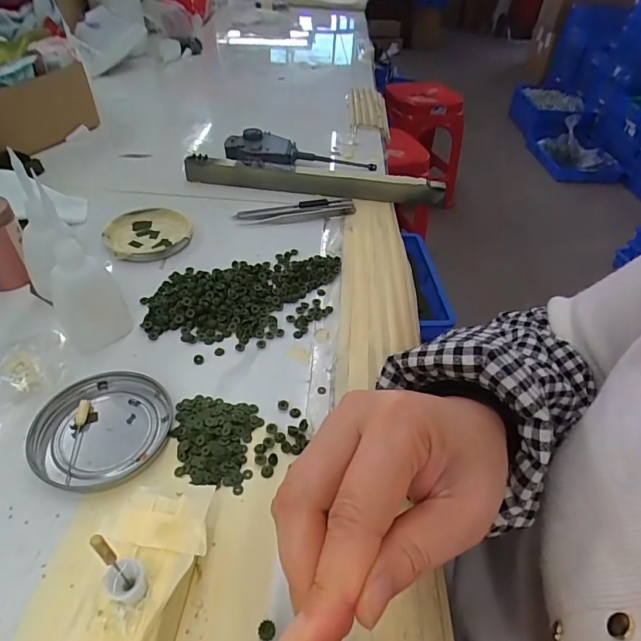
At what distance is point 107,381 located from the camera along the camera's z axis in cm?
29.0

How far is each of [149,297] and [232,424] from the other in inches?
5.84

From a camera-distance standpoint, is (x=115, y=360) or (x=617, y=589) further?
(x=115, y=360)

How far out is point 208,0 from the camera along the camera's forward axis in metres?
1.13

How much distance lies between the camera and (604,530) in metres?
0.20

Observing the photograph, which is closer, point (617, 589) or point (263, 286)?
point (617, 589)

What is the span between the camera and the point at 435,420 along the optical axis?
0.534ft

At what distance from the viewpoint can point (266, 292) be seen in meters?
0.36

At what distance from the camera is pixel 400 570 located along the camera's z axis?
0.14 m

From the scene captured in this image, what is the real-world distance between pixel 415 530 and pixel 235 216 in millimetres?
375

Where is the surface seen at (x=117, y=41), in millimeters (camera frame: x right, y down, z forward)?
(-374, -515, 792)

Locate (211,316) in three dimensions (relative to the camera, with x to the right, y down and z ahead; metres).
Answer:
(-0.086, -0.003, 0.336)

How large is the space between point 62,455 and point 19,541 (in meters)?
0.05

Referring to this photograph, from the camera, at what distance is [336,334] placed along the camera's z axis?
0.34 meters

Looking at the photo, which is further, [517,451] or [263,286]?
[263,286]

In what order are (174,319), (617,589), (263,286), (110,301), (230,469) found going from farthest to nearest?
1. (263,286)
2. (174,319)
3. (110,301)
4. (230,469)
5. (617,589)

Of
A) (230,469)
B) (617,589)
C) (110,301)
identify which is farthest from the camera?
(110,301)

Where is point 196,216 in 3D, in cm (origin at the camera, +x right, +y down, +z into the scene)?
(-12.9, -10.8, 44.7)

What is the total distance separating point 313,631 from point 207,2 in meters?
1.41

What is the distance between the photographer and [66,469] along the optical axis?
0.812 ft

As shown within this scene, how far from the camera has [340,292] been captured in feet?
1.20

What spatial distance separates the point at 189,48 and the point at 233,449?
0.99 m

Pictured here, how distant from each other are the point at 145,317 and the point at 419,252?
948 mm
